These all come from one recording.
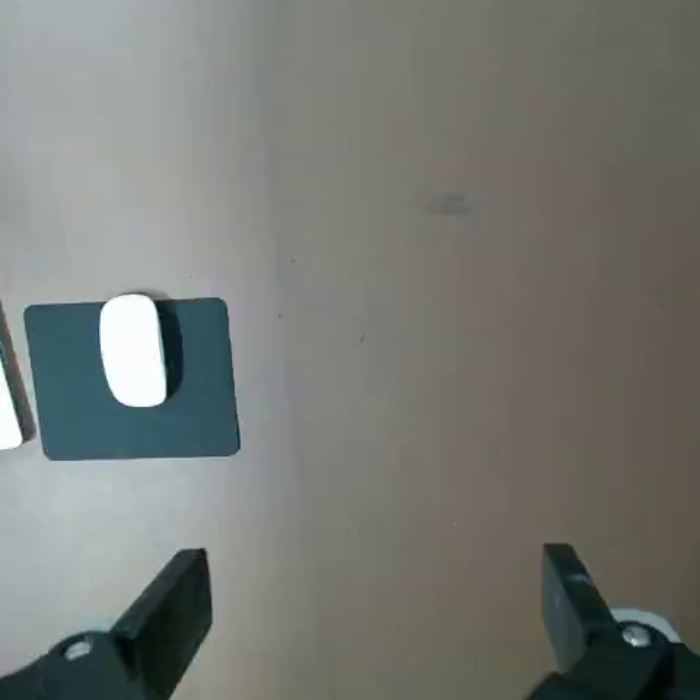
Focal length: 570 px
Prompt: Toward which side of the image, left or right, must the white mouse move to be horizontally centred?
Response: right

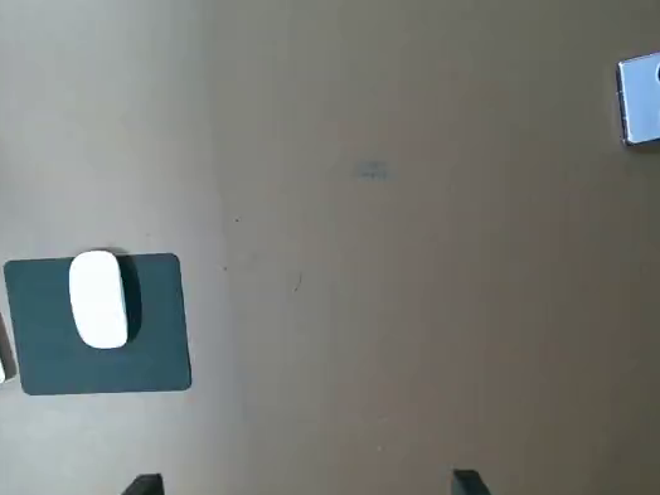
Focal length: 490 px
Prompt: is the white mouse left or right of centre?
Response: left

